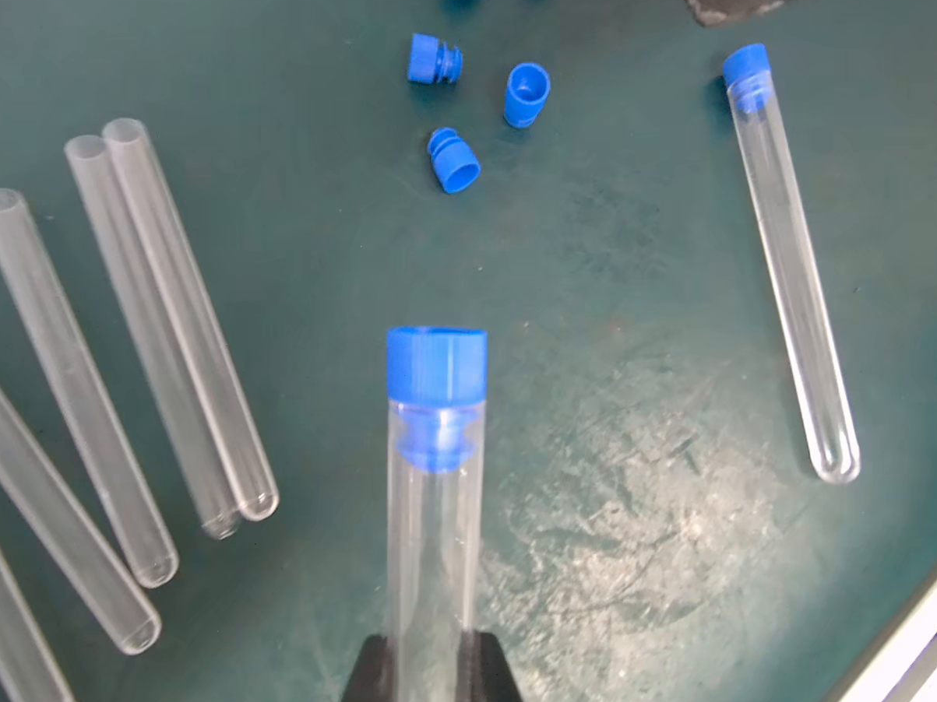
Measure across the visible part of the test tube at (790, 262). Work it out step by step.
Physical span ≈ 16.2 cm
Edge pixels: (741, 49), (842, 483)
Span in the image = √((842 − 741)² + (483 − 49)²) = 446 px
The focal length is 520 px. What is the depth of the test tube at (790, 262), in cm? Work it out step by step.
Distance from the camera = focal length × physical span ÷ span in the image = 520 × 16.2 ÷ 446 = 18.9 cm
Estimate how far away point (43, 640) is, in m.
0.185
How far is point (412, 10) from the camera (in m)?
0.215
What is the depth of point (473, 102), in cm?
21.1
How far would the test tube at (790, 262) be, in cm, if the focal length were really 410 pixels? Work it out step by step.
Distance from the camera = focal length × physical span ÷ span in the image = 410 × 16.2 ÷ 446 = 14.9 cm
